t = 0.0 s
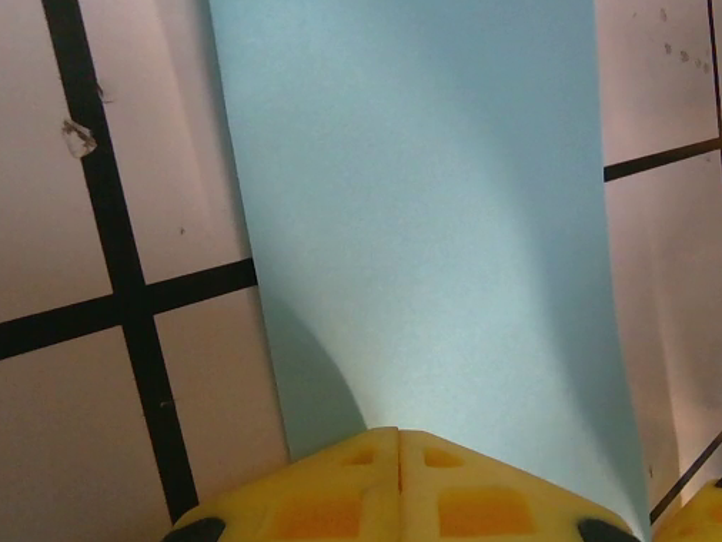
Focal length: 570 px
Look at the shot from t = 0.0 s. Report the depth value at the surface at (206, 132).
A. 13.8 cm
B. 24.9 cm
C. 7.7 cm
C. 7.7 cm
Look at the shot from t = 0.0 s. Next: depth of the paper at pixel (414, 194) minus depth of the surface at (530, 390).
-2.3 cm
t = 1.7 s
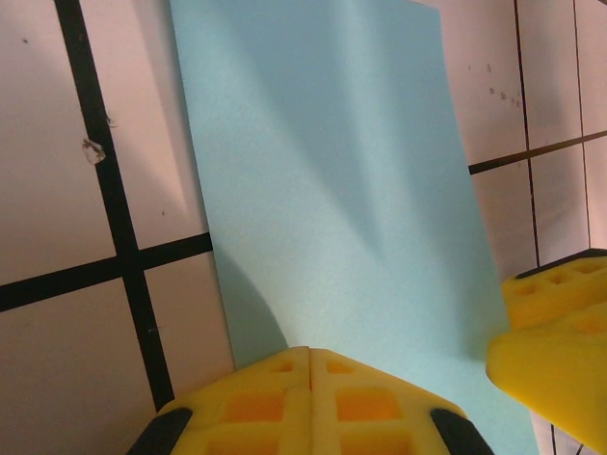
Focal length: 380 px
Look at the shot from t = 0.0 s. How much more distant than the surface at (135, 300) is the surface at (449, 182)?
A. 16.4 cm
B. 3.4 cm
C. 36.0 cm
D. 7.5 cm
B. 3.4 cm
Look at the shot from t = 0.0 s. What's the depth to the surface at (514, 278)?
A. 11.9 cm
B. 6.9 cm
A. 11.9 cm
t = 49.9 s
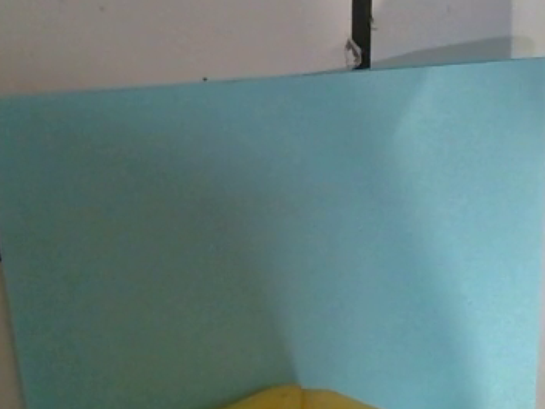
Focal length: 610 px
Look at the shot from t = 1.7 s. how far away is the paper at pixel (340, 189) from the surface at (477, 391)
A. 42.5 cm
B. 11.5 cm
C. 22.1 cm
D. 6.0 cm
B. 11.5 cm
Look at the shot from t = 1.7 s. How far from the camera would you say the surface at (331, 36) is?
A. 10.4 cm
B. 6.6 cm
A. 10.4 cm
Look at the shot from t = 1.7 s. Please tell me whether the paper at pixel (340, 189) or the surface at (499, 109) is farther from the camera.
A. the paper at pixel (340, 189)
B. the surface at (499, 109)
B. the surface at (499, 109)
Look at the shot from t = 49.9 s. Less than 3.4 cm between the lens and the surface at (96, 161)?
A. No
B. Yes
A. No
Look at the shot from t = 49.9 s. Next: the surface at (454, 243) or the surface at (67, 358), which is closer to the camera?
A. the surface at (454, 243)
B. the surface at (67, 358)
B. the surface at (67, 358)
